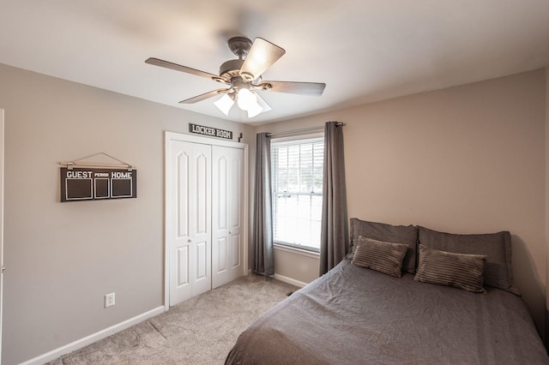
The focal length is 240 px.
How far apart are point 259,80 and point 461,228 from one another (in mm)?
2343

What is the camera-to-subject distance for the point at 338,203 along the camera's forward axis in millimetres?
3061

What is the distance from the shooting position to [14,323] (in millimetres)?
1950

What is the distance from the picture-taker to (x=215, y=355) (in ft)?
7.11

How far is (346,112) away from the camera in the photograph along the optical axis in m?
3.12

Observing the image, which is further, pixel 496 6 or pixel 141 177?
pixel 141 177

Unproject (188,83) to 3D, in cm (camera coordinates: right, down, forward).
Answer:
(-81, -93, 230)

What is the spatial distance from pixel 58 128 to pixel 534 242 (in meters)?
4.21

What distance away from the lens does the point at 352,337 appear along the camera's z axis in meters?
1.38

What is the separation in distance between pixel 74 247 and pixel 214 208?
1621 millimetres

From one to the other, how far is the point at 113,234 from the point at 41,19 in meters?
1.86

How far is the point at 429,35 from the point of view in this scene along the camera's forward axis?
156 cm

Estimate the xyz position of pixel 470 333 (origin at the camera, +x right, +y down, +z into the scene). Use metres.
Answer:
(1.13, 0.87, 1.41)

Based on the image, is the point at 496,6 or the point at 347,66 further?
the point at 347,66

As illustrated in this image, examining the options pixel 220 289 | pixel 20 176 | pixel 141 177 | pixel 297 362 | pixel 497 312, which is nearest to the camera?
pixel 297 362

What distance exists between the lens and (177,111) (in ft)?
9.96

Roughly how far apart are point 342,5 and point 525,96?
197 cm

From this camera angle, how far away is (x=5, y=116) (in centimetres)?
193

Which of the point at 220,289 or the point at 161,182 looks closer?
the point at 161,182

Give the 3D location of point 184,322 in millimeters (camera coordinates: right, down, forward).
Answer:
(-983, 1524, 2654)

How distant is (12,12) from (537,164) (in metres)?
3.78

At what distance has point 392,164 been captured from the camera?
2793mm

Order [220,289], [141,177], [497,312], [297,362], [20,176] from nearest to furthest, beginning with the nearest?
[297,362] → [497,312] → [20,176] → [141,177] → [220,289]
